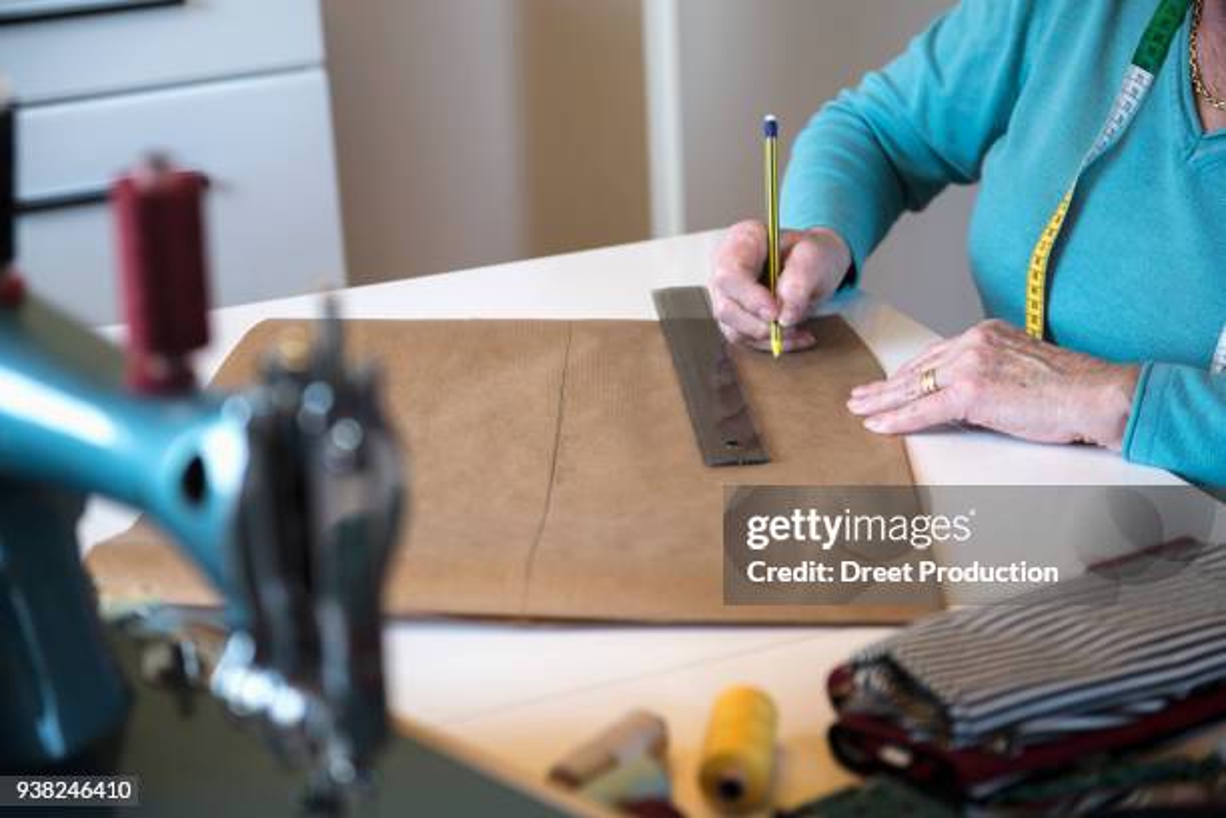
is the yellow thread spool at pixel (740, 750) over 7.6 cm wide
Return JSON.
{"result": false}
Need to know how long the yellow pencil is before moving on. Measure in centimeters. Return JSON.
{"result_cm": 17}
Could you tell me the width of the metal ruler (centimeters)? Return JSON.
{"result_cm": 4}
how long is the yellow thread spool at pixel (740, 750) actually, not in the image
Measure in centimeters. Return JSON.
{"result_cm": 7}
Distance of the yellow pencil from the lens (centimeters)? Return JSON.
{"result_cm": 197}
